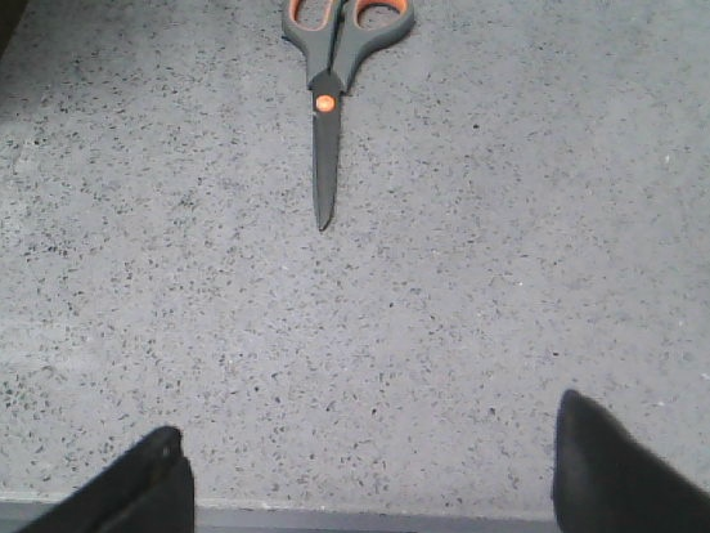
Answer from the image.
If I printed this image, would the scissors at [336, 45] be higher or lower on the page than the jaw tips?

Higher.

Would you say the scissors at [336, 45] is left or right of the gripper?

Left.

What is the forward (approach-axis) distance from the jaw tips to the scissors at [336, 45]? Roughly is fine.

Roughly 31cm.

